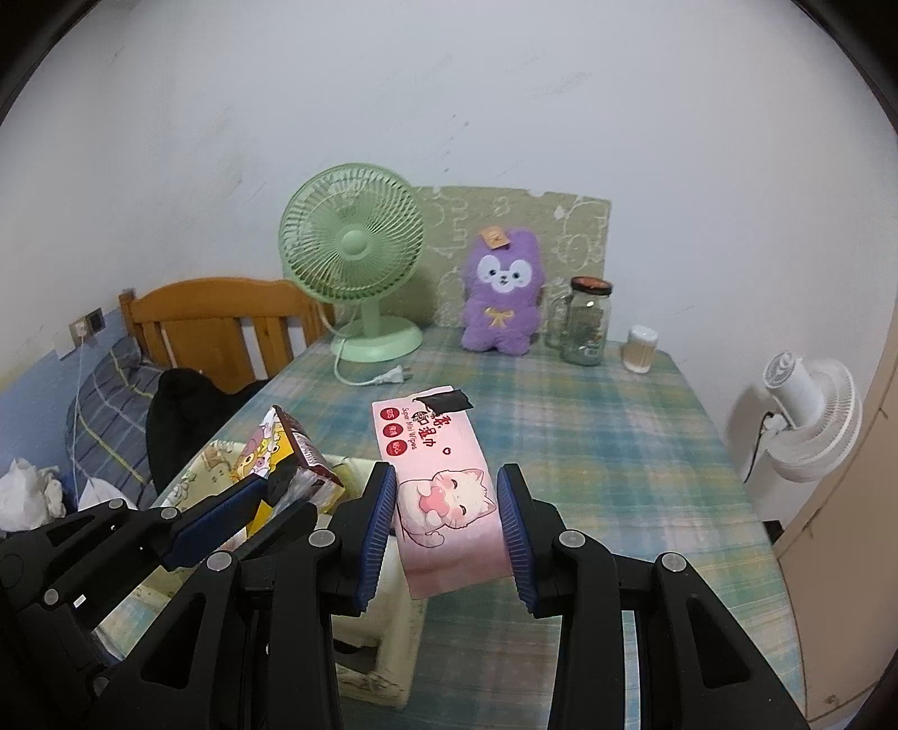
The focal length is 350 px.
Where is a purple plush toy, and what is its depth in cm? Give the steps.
Position in the image: (503, 279)
Edge pixels: (466, 288), (538, 293)
Size in the image = √((538 - 466)² + (293 - 288)²) = 72 px
True size ≈ 12.4 cm
Distance from the camera = focal length × true size / size in the image = 350 × 12.4 / 72 = 60.3 cm
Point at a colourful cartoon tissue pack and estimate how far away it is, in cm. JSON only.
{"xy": [447, 525], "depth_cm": 11.2}
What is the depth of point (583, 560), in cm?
6.9
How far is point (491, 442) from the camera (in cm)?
40.3
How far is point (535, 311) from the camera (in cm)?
57.3
